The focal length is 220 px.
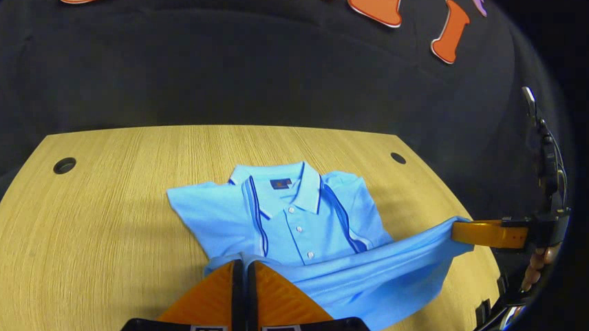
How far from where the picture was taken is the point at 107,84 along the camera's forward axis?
0.291 meters

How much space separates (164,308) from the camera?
16.5 cm

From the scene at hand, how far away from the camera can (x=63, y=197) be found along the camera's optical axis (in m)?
0.212

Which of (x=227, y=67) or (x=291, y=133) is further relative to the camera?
(x=291, y=133)

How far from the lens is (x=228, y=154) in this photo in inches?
16.52

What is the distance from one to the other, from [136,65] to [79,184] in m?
0.277

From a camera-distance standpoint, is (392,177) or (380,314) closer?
(380,314)

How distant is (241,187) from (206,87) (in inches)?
9.59

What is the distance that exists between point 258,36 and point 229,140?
0.837ft

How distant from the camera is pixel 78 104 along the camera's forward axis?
279 mm

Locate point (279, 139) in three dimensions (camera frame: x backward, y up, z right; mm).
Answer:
(-512, 70, -33)

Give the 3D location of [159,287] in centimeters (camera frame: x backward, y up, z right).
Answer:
(-18.4, -16.5, -14.9)

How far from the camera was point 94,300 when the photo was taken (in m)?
0.127

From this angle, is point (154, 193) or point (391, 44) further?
point (391, 44)

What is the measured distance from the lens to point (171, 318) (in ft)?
0.204

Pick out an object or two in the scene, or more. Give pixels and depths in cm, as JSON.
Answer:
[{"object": "light blue polo shirt", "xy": [300, 219], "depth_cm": 32.8}, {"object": "wooden table", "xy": [94, 233], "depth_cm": 19.8}]

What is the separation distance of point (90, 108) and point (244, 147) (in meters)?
0.367

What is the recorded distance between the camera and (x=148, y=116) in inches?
15.38
